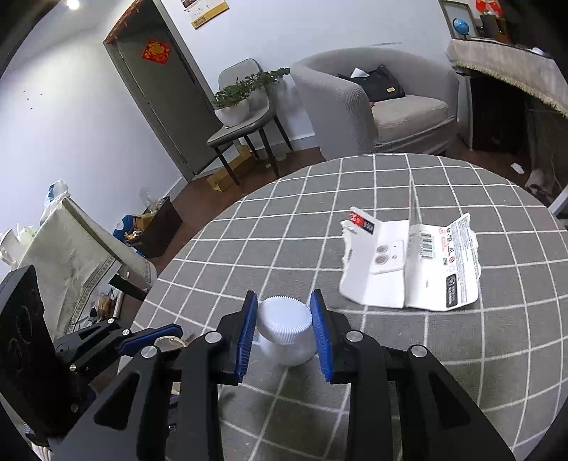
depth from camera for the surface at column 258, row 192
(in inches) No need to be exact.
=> Approximately 11 in.
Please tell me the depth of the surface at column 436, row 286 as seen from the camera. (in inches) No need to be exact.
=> Depth: 4 in.
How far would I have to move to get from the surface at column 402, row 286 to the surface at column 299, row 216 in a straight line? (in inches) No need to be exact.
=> Just about 5 in.
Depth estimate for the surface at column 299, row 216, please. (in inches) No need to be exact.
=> The surface at column 299, row 216 sits about 8 in away.
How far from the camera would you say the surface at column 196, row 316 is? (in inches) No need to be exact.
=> Estimated at 7 in.
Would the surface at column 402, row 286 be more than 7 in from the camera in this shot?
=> No
